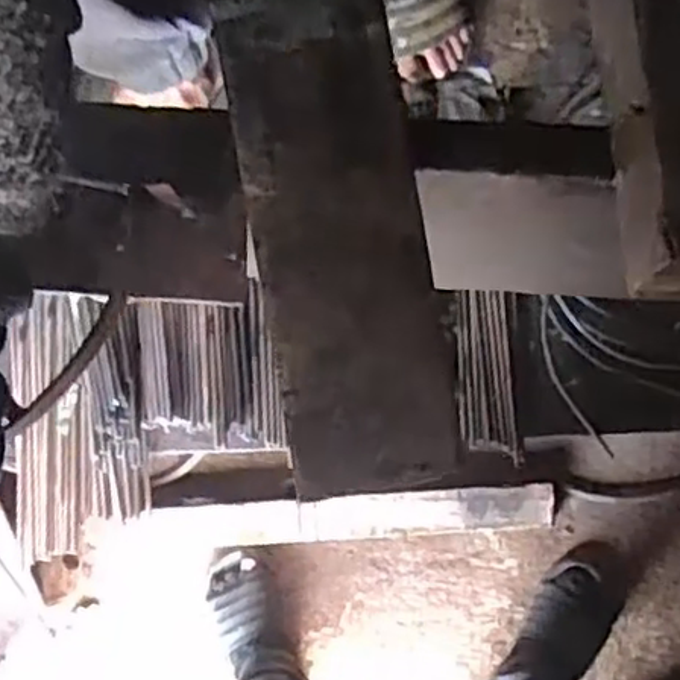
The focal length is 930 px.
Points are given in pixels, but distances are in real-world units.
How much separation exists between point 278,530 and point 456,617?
10.48 inches

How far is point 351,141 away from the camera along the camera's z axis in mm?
274

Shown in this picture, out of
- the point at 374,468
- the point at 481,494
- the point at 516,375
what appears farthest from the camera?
the point at 481,494

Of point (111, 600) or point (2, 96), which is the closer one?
point (2, 96)

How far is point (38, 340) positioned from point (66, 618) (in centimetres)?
54.6

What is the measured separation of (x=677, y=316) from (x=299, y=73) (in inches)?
26.31

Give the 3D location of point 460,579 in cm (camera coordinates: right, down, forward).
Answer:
(16.3, 32.1, 121.1)

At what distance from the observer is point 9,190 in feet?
0.740

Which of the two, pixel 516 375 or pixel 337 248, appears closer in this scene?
pixel 337 248

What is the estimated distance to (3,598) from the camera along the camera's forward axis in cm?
125.4

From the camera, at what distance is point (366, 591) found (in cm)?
121.9

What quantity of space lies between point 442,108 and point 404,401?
2.166ft

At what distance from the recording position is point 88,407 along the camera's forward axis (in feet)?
2.800

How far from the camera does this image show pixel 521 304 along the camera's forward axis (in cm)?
85.1

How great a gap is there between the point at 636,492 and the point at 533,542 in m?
0.152

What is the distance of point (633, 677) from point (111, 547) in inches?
28.52

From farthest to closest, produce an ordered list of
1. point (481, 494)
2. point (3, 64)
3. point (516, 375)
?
point (481, 494) > point (516, 375) > point (3, 64)

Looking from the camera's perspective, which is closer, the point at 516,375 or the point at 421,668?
the point at 516,375

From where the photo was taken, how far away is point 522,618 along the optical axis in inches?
47.00

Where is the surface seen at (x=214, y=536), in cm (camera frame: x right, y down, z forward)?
(-17.0, 26.8, 124.0)

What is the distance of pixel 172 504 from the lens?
1.247 meters

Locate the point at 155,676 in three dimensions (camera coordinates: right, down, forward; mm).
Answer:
(-266, 482, 1281)

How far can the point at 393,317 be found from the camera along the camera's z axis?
0.271 m
